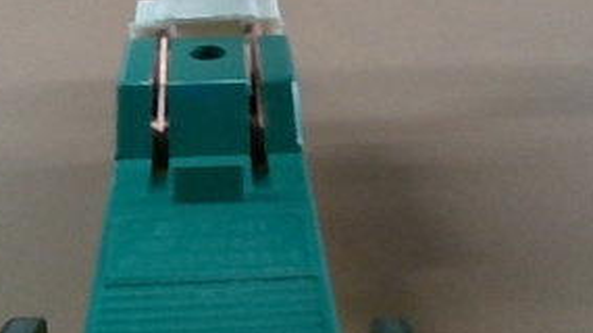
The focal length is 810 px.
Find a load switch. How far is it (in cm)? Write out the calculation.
Pixel: (211, 265)
Endpoints: (98, 255), (323, 247)
Size in the image = √((323 - 98)² + (255 - 247)²) = 225 px
Actual size ≈ 4.3 cm
Distance from the camera = focal length · actual size / size in the image = 810 · 4.3 / 225 = 15.5 cm
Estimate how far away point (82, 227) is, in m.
0.212
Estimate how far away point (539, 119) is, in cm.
26.6
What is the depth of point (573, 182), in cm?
23.2
